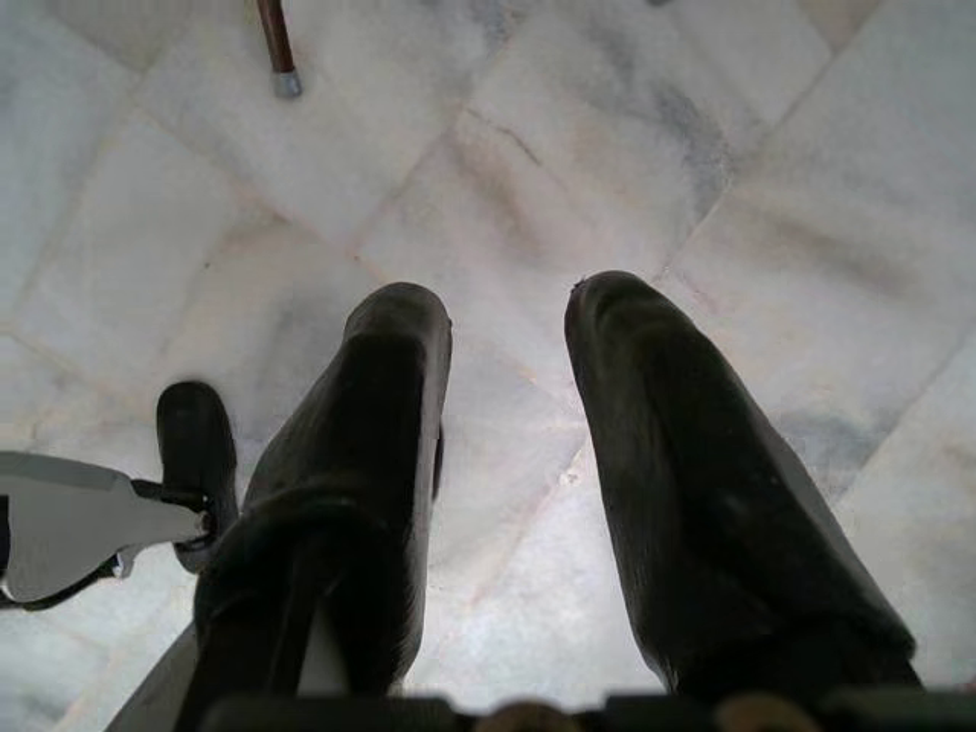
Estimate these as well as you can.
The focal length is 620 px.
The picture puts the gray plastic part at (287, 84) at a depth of 62.4 cm.
